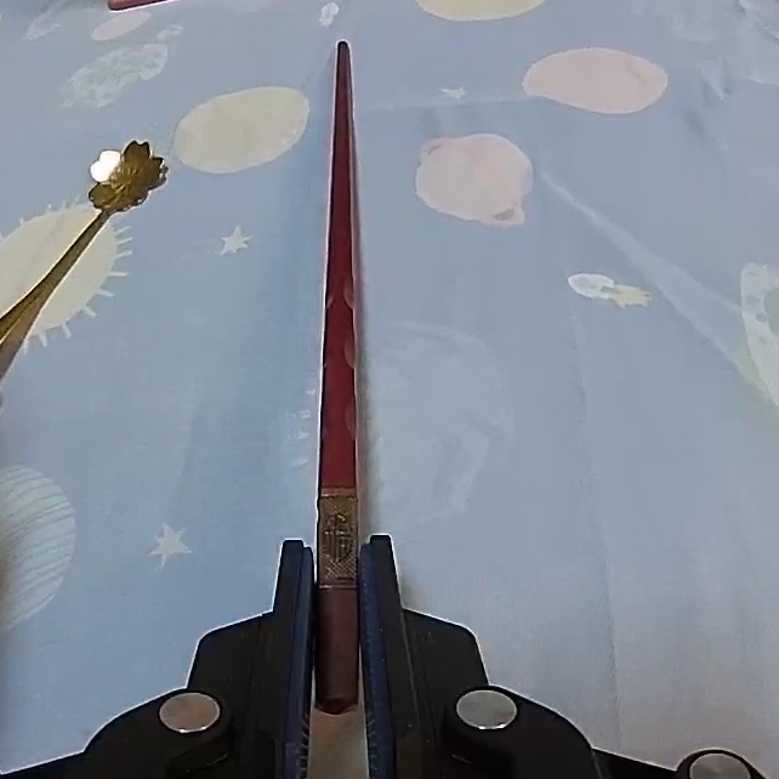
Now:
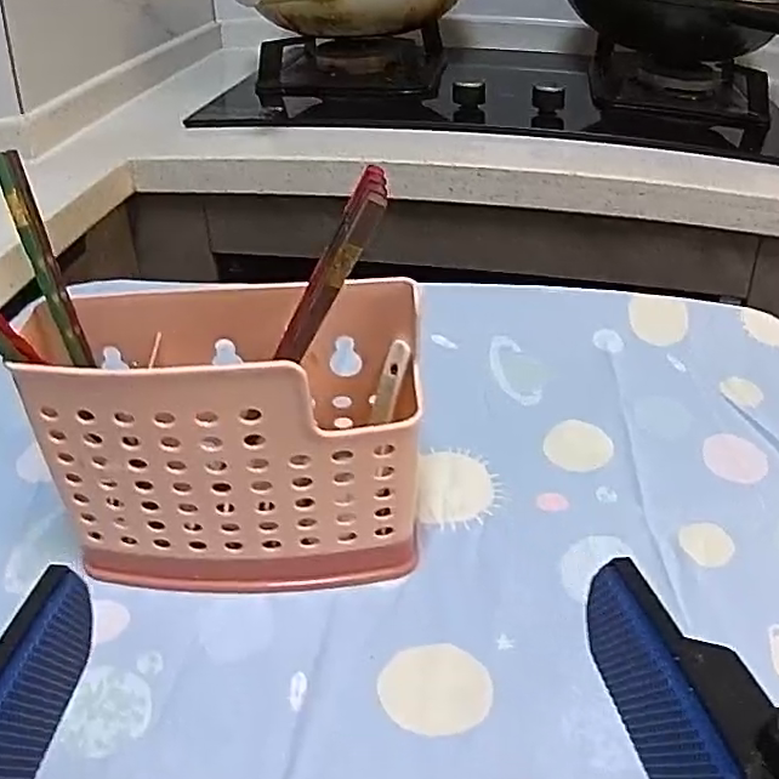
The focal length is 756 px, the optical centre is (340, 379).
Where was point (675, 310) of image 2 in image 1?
out of view
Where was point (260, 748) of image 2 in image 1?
[284, 55]
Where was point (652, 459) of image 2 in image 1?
out of view
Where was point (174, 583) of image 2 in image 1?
out of view
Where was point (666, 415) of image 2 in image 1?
out of view
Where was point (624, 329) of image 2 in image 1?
out of view
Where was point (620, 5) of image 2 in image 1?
out of view
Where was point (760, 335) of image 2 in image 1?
out of view
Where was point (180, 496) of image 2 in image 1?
out of view
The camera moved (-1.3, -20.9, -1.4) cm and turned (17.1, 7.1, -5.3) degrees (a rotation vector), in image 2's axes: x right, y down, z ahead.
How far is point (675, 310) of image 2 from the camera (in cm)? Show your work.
Match in image 1: out of view, so can't triangulate
Estimated depth ≈ 55.8 cm
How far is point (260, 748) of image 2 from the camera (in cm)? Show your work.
Match in image 1: (284, 55)
Lens distortion: too large to triangulate
Estimated depth ≈ 30.9 cm
